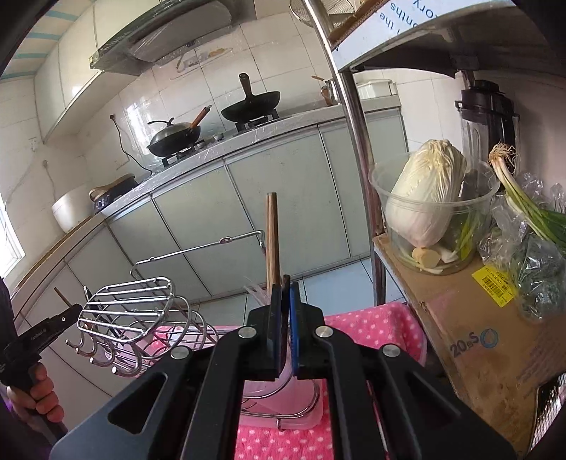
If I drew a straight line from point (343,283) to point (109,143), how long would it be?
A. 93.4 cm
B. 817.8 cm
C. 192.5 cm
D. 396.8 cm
C
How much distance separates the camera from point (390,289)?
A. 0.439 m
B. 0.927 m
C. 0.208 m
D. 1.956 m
B
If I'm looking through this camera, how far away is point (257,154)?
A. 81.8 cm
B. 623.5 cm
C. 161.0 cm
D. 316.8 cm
A
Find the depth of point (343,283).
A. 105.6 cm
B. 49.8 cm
A
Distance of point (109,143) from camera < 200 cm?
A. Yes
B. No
A
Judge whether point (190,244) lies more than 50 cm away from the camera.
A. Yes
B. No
A
